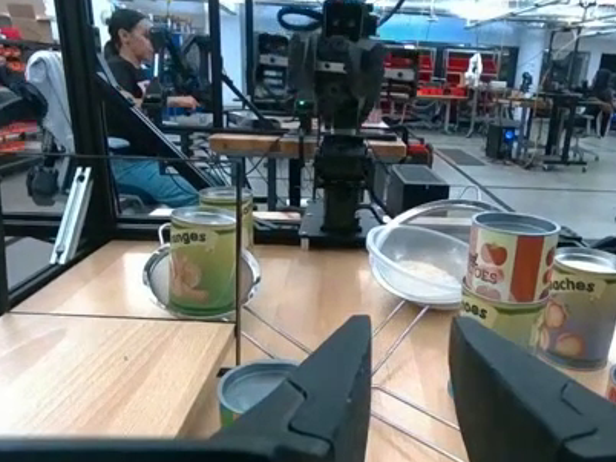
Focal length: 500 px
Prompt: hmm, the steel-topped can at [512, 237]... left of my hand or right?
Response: right

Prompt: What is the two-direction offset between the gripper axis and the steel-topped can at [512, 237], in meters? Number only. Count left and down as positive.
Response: [-0.091, +0.050]

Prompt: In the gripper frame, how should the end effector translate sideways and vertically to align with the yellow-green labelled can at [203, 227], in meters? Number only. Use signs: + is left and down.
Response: [+0.161, +0.075]

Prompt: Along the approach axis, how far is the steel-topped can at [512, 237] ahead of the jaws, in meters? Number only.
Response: 0.235

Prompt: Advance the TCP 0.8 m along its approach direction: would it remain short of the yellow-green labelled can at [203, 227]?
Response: no

